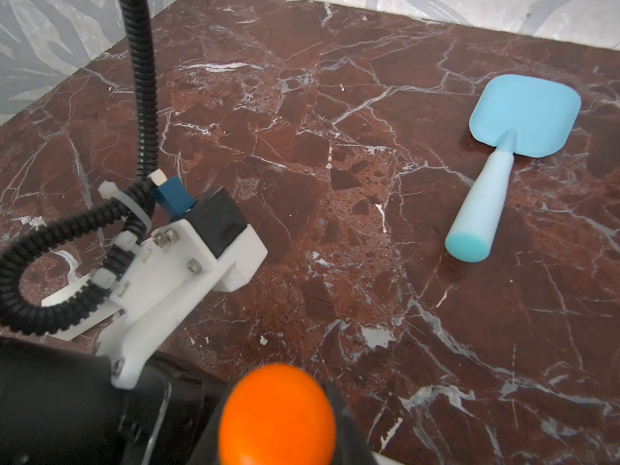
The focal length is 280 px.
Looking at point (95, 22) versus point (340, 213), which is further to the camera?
point (95, 22)

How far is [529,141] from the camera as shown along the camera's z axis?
261 mm

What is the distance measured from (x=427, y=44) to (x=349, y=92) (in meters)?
0.117

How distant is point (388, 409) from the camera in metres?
0.177

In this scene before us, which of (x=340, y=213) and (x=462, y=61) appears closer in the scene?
(x=340, y=213)

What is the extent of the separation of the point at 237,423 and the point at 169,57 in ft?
1.578

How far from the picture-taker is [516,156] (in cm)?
26.5

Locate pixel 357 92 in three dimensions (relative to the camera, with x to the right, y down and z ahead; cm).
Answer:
(5.0, -14.6, 32.4)

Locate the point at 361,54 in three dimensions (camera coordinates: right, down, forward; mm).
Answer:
(61, -205, 359)

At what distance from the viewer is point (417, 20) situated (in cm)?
38.5

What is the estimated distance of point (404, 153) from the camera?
27.5 centimetres

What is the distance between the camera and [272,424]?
6.1cm

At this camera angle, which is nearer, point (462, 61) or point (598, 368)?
point (598, 368)

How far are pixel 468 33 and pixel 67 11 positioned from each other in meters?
0.601

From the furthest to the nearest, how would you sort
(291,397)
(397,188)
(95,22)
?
(95,22)
(397,188)
(291,397)

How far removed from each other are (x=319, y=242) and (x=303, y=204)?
1.52 inches

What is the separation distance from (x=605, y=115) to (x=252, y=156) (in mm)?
318

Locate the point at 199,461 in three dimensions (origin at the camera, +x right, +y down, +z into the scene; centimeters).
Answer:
(-2.6, 5.0, 6.3)

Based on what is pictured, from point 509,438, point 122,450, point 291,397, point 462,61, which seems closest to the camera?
point 291,397

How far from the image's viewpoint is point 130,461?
3.19 inches

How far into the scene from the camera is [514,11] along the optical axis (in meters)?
0.374

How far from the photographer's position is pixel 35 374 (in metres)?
0.081

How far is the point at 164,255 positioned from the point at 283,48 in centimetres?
35.5
